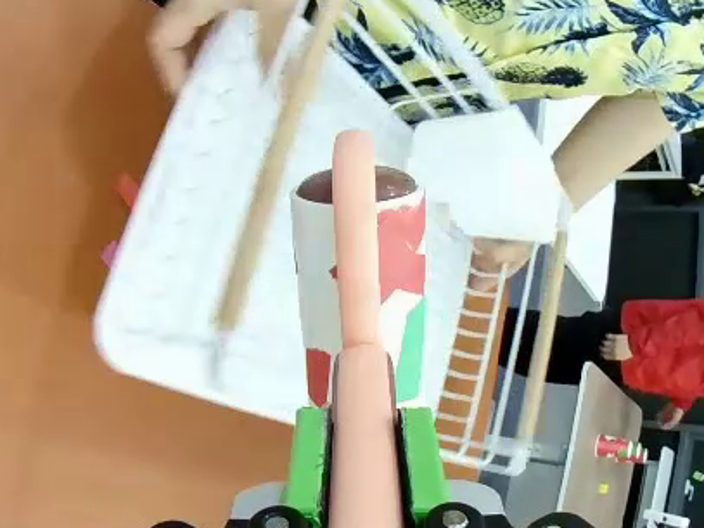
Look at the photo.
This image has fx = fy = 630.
What is the depth value of point (x=656, y=269)?
Options: 642.5 inches | 430.5 inches | 288.4 inches | 193.2 inches
Answer: 193.2 inches
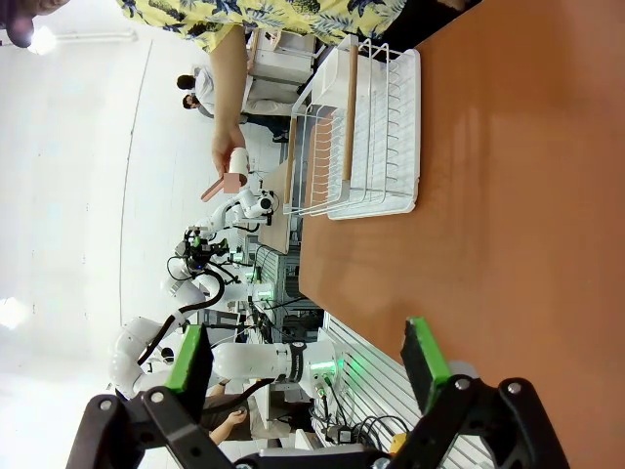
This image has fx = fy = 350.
What is the depth value of point (x=30, y=377)?
Options: 208.5 inches | 116.6 inches | 372.9 inches
Answer: 116.6 inches
